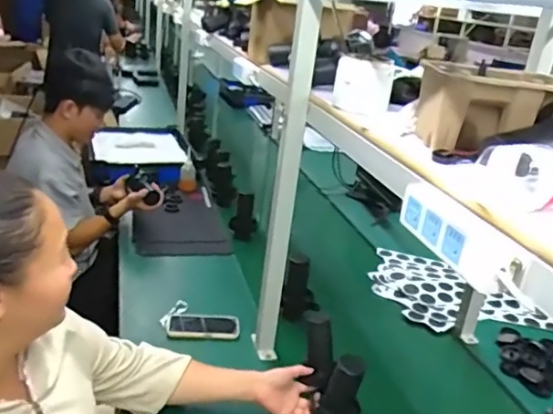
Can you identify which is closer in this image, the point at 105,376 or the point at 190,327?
the point at 105,376

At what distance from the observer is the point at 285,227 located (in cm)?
114.2

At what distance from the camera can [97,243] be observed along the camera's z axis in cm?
189.4

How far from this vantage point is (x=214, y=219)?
2029 mm

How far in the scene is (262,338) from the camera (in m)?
1.240

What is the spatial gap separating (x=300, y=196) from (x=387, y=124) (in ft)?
5.699

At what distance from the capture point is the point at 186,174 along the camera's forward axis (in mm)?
2146

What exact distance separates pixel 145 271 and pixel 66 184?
360 mm

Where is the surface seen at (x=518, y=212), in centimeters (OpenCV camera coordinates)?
(24.7, 0.5, 55.5)

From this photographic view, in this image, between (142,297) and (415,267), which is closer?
(142,297)

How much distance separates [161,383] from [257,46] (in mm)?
839

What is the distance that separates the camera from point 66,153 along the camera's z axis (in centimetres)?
164.1

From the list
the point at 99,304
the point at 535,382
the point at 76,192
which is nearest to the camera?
the point at 535,382

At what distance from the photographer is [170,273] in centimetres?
156.7

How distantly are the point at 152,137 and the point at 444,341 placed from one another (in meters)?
1.654

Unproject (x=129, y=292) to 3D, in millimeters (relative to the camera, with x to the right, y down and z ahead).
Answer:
(-368, 213, 1361)

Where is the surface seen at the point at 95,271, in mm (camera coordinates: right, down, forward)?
(-636, 226, 1912)

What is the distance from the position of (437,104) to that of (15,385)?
0.678 metres

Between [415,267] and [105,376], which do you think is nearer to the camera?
[105,376]

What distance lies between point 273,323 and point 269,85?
606 mm

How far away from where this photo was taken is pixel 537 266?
1.611 ft

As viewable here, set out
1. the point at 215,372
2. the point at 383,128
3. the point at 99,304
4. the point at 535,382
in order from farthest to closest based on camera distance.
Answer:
the point at 99,304, the point at 535,382, the point at 215,372, the point at 383,128

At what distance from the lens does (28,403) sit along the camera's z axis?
753 mm
